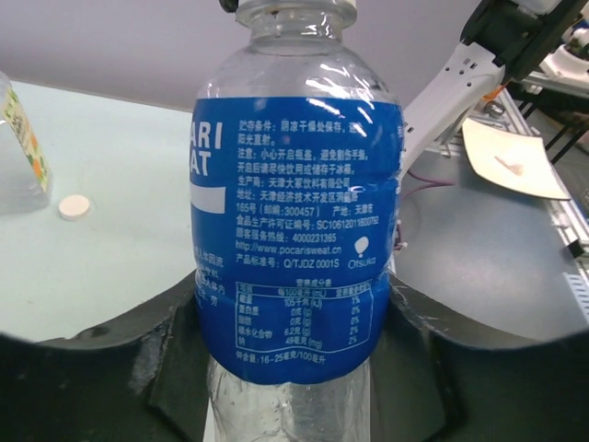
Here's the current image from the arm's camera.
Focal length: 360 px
What's the camera depth reading for pixel (544, 412)? 1.8 inches
How far off is pixel (28, 305) from pixel (164, 241)? 6.9 inches
From pixel (362, 209), how far is pixel (278, 75)? 1.5 inches
i need the depth for pixel (362, 209) 3.4 inches
Is pixel (28, 305) nearer to the point the photo was taken from than pixel (263, 290)? no
Give me the difference in range between pixel (164, 241) and pixel (278, 75), the first being farther. 17.0 inches
